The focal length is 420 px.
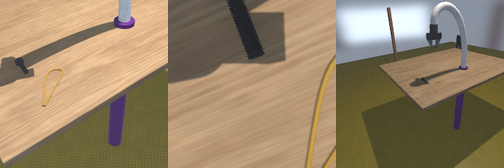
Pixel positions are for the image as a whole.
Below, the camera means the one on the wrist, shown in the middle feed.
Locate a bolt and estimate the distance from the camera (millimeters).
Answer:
(237,8), 367 millimeters

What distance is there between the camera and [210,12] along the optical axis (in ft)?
1.295

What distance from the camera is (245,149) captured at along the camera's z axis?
1.425ft

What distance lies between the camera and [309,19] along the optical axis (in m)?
0.378

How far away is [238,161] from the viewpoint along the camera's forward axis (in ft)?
1.445
